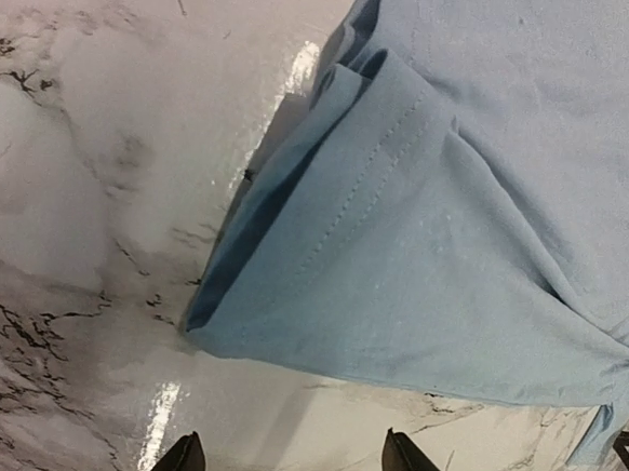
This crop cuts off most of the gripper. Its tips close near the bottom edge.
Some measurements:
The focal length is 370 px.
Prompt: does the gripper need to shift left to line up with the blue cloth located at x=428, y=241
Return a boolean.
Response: false

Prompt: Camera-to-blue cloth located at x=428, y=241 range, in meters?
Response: 0.128 m

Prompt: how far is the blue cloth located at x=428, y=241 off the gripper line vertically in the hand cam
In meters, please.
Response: up 0.042 m

